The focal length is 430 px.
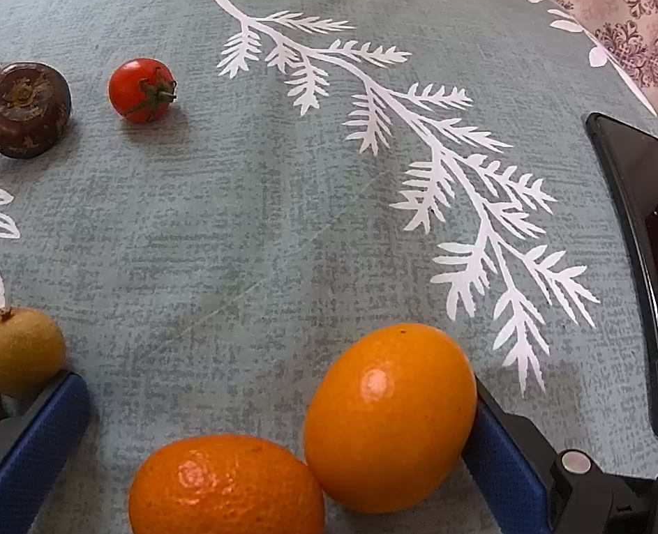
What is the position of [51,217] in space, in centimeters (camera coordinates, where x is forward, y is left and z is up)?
(13.0, 9.8, 1.8)

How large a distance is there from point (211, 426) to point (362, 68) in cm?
16.9

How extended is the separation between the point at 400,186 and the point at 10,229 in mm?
145

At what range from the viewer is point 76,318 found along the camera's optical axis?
11.3cm

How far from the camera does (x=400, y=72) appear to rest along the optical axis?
19.4 centimetres

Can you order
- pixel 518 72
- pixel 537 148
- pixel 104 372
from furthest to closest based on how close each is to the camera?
1. pixel 518 72
2. pixel 537 148
3. pixel 104 372

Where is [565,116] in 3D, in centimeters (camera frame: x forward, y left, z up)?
(19.8, -13.1, 7.9)

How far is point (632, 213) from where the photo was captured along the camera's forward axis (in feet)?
0.512

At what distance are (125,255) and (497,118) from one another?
0.562 ft

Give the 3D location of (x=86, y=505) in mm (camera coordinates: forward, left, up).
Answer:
(84, 59, -63)

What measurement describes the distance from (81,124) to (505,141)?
18.9 cm

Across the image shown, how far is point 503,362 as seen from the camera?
121 millimetres

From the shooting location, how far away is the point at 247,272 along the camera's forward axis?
0.128 meters

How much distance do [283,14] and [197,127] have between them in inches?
4.20

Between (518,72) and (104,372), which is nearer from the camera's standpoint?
(104,372)

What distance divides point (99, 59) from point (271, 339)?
0.178 meters

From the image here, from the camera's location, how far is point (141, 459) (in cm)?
9.5

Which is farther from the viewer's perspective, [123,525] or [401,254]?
[401,254]

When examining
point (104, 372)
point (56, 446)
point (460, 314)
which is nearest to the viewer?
point (56, 446)

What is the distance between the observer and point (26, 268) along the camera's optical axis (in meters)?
0.118

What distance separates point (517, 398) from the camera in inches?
4.56

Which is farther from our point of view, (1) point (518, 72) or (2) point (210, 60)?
(1) point (518, 72)

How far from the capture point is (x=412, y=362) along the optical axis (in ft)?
0.284
